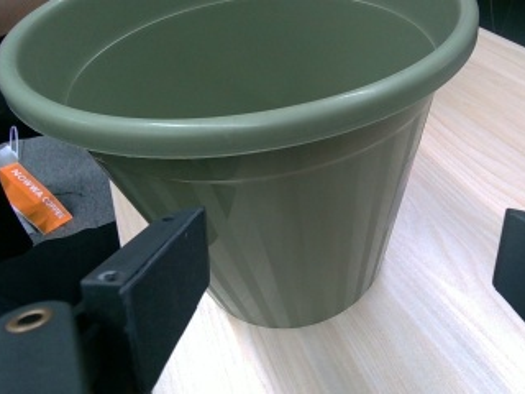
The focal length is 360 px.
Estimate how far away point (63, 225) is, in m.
1.225
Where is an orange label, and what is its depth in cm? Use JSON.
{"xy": [33, 197], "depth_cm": 111.9}
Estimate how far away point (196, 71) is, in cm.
27.1
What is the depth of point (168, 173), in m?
0.135
